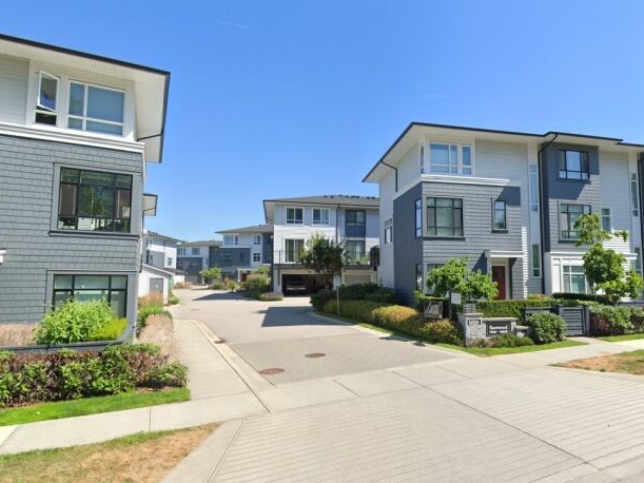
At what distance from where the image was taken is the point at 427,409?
6742 mm

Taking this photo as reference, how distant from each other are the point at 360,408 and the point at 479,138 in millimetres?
17268

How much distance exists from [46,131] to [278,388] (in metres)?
10.8

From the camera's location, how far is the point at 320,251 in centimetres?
2711

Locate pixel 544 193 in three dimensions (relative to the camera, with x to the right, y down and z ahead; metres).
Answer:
(12.02, -2.58, 20.55)

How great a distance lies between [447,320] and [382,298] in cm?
812

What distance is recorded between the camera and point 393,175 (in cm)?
2506

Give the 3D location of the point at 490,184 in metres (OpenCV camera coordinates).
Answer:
(8.80, -2.98, 20.00)

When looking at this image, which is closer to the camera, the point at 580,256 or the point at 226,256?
the point at 580,256

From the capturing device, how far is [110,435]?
611 cm

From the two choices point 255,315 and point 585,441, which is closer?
point 585,441

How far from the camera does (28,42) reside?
12.2 metres

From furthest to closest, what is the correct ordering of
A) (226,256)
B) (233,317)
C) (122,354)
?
(226,256) → (233,317) → (122,354)

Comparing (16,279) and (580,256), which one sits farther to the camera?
(580,256)

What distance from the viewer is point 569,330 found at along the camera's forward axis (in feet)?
46.5

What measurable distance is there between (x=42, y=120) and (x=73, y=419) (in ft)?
33.7

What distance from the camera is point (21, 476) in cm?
481

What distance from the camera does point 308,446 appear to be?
5454 millimetres

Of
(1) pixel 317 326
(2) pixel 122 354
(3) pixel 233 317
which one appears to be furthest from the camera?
(3) pixel 233 317

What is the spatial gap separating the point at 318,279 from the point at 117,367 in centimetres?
3463

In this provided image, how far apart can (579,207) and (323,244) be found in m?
15.6

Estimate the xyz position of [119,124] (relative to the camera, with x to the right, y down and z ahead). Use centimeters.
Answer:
(-674, -391, 1375)

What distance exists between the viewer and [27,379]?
792 cm
